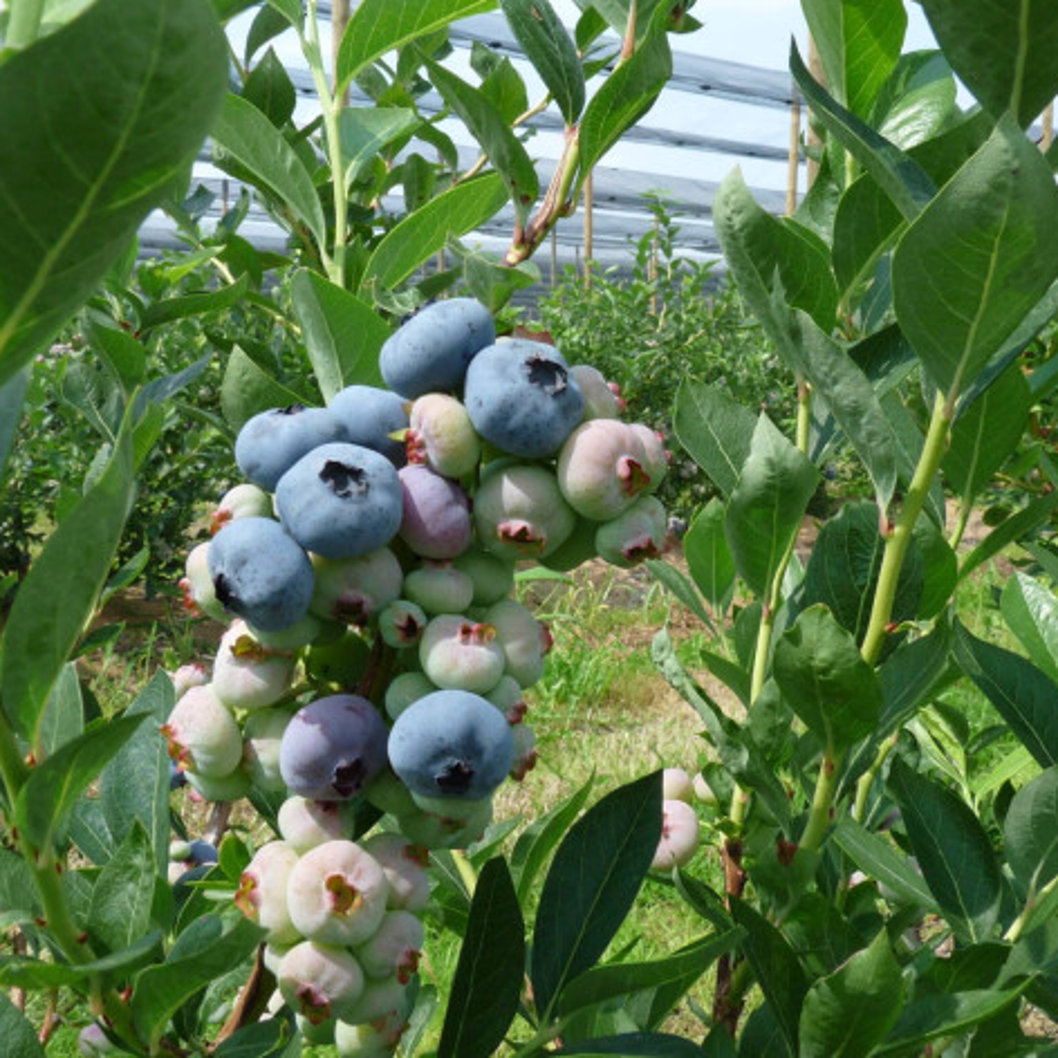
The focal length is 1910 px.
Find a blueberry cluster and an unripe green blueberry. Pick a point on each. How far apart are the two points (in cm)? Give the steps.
Blueberry cluster: at (393, 635), depth ≈ 26.6 cm
Unripe green blueberry: at (270, 891), depth ≈ 27.4 cm
Gap in the image plane ≈ 4.2 cm
Depth gap = 27.4 - 26.6 = 0.8 cm
Distance = √(gap in the image plane² + depth gap²) = √(4.2² + 0.8²) = 4.3 cm
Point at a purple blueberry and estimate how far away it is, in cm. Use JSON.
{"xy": [451, 745], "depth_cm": 25.7}
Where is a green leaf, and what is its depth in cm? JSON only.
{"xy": [63, 592], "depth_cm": 23.1}
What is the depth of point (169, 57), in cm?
19.8
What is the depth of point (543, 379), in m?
0.266
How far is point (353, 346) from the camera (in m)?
0.300
